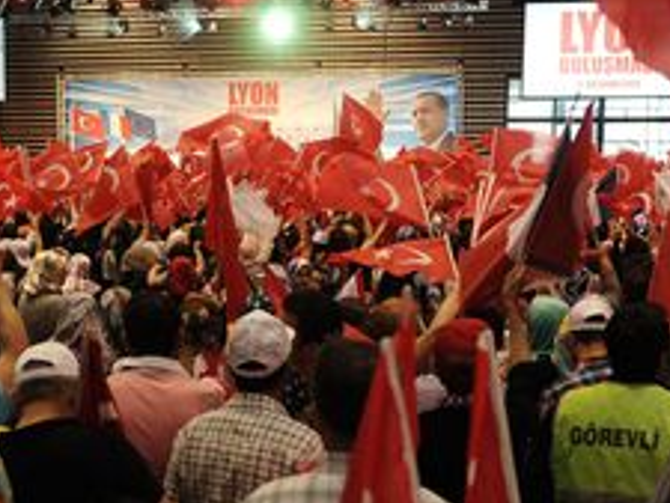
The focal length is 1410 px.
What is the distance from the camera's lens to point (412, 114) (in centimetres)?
2649

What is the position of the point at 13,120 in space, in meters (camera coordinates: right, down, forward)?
(-6.39, -2.61, 28.01)

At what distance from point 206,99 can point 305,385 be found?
2234 cm

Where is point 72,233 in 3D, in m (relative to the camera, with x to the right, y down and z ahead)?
(-2.58, -0.18, 13.81)

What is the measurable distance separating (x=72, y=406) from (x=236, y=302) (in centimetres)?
256

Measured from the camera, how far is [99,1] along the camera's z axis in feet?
89.9

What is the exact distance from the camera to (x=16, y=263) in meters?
9.22

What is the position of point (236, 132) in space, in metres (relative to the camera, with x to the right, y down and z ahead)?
(-0.96, -1.15, 13.88)

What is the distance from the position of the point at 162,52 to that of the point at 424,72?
5126mm

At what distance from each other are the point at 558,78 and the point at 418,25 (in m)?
3.57

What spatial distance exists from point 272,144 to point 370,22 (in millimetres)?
12360

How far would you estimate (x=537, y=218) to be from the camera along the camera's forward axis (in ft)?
14.6

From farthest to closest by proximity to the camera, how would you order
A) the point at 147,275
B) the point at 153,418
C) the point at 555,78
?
the point at 555,78 > the point at 147,275 > the point at 153,418

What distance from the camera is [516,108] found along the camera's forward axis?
2639 centimetres

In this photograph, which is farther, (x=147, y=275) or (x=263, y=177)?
(x=263, y=177)

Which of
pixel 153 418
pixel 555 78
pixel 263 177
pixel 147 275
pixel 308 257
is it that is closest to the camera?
pixel 153 418

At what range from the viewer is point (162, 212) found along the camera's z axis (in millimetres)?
13525

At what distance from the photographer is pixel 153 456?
430cm

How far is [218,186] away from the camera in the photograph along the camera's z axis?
679 centimetres

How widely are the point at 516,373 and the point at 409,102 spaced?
71.2ft

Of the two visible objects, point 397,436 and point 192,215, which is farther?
point 192,215

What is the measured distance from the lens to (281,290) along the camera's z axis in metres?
7.75

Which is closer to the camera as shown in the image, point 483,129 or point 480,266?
point 480,266
